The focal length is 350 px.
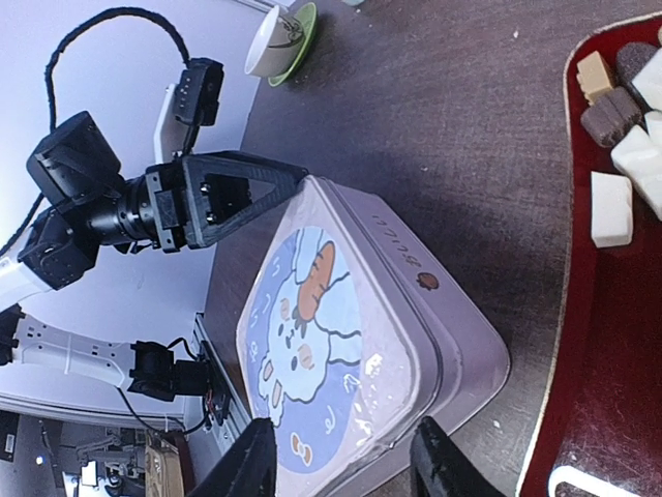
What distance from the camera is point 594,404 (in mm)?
112

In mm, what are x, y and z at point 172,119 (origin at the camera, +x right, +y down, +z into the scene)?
(-128, -99, 242)

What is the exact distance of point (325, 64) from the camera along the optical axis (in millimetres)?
404

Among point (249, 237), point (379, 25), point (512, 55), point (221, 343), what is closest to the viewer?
point (512, 55)

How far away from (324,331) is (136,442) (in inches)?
56.82

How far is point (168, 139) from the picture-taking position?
246 millimetres

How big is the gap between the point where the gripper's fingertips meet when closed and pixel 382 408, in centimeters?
4.4

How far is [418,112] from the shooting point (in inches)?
9.68

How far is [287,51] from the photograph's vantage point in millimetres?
435

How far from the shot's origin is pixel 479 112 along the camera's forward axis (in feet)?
0.647

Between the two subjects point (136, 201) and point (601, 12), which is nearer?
point (601, 12)

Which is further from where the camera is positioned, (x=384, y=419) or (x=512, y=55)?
(x=512, y=55)

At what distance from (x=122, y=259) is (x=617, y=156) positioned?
77.6 centimetres

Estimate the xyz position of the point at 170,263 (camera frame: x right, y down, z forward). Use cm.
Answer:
(-35.3, 3.7, 69.1)

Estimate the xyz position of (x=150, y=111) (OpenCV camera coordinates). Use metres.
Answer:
(-0.382, -0.277, 0.617)

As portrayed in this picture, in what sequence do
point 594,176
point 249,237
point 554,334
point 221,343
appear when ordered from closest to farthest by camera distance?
point 594,176, point 554,334, point 249,237, point 221,343

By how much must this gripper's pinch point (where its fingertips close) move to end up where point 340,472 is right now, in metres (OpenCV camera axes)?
(0.001, 0.053, 0.051)

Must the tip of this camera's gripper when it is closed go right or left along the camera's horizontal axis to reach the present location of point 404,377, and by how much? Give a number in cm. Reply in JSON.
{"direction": "right", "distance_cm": 2.4}

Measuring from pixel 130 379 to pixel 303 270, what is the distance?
1.359 ft

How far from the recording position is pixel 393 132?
0.268 m

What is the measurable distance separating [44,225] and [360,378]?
1.028ft

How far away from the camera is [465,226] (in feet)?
0.642

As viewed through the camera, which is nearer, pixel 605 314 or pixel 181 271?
pixel 605 314

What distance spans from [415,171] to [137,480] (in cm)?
359.8

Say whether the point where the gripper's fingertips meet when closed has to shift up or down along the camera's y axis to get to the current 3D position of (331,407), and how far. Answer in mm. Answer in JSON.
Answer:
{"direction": "down", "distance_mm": 25}

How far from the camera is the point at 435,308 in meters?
0.158

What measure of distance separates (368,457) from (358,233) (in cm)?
11.2
